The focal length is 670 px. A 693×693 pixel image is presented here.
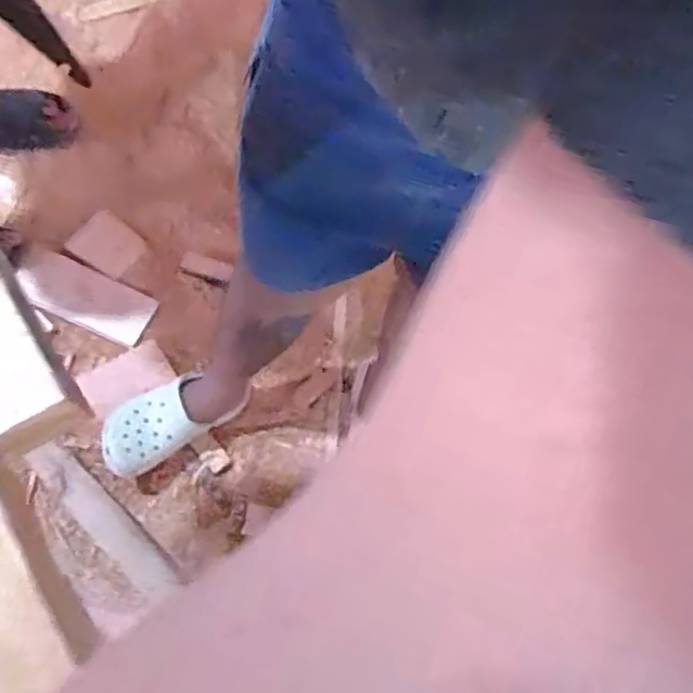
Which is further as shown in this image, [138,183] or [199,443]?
[138,183]

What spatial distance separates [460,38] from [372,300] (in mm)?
953

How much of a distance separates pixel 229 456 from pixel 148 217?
0.48 meters

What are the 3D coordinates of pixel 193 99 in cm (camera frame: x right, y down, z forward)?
(-30.1, -48.3, 131.9)

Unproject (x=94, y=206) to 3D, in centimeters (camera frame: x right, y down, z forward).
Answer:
(-47.0, -26.0, 124.2)

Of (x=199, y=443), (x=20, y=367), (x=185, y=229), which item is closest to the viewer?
(x=20, y=367)

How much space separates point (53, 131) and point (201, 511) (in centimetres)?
75.6

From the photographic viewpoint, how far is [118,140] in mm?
1287

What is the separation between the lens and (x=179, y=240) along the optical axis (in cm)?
124.9

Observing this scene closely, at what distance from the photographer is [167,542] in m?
1.06

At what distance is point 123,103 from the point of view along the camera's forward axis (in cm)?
129.8

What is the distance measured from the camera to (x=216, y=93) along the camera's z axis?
1.33m

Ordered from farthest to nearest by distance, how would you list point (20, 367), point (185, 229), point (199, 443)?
point (185, 229)
point (199, 443)
point (20, 367)

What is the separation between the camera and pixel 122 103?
1.30 m

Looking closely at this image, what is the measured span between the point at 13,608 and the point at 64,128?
3.870ft

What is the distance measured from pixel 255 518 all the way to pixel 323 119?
76.6 cm

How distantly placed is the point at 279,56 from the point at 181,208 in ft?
2.69

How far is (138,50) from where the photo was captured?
1.32 meters

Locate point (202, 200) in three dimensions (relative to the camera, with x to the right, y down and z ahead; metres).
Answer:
(-0.277, -0.279, 1.285)

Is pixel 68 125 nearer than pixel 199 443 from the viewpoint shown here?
No

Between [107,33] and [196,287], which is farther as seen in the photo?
[107,33]

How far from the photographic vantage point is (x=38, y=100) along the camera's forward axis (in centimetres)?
123.0

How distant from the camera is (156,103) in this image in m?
1.31
